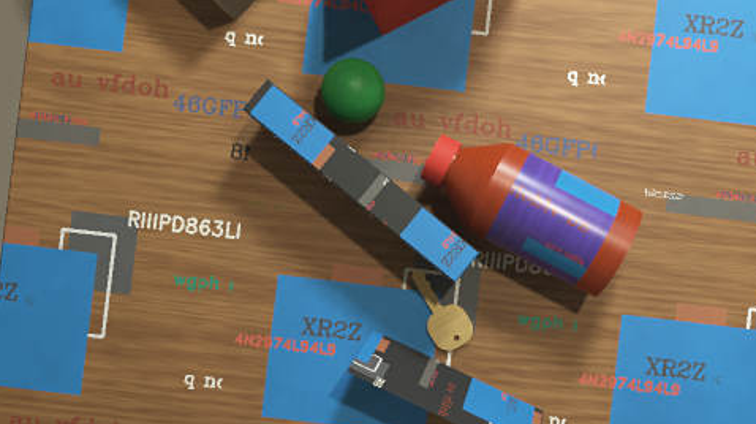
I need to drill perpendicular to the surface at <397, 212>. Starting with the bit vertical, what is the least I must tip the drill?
0 degrees
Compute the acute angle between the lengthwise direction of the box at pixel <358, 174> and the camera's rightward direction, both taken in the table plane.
40 degrees
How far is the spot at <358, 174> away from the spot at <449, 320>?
11.2 cm
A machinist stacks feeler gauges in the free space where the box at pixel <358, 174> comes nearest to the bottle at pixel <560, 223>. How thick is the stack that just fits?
0.7 cm
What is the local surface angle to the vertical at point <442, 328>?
90 degrees
